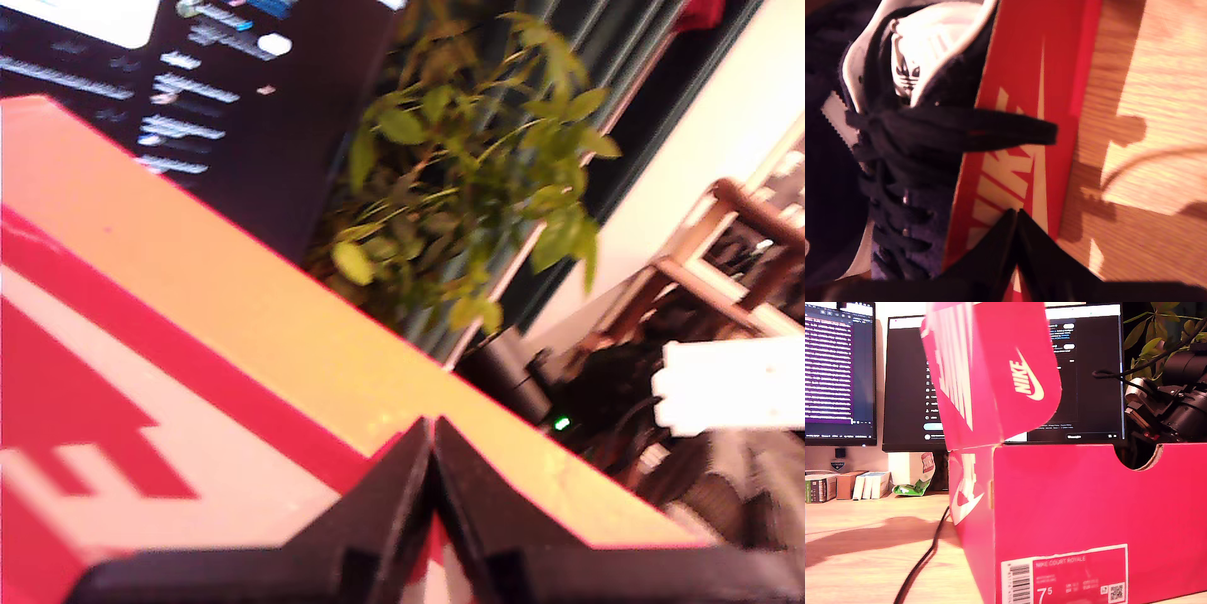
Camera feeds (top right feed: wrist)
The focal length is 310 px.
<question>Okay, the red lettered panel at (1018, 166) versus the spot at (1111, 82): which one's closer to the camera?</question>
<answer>red lettered panel at (1018, 166)</answer>
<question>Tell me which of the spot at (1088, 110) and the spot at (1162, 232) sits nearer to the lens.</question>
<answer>spot at (1162, 232)</answer>
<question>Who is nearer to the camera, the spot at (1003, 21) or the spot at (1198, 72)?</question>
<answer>spot at (1003, 21)</answer>
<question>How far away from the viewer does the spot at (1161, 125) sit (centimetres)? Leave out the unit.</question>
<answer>15.2</answer>
